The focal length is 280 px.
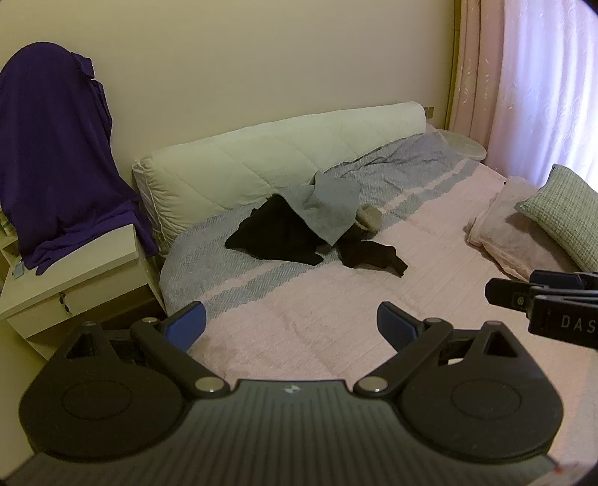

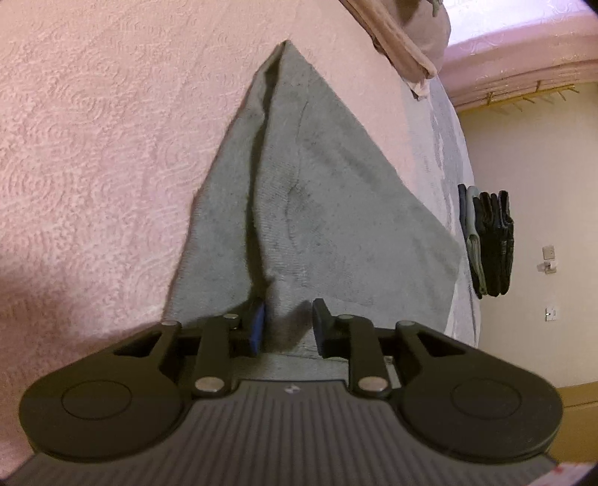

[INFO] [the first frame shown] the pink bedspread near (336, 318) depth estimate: 65 centimeters
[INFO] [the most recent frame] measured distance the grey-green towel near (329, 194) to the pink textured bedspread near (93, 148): 16 centimeters
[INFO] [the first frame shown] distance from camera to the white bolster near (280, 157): 100 centimeters
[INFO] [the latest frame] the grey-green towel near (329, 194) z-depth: 20 centimeters
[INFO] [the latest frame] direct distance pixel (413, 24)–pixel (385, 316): 58 centimeters
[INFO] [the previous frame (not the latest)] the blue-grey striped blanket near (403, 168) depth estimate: 117 centimeters
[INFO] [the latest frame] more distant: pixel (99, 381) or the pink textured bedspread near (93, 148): the pink textured bedspread near (93, 148)
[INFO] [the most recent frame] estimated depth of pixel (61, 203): 8 centimeters
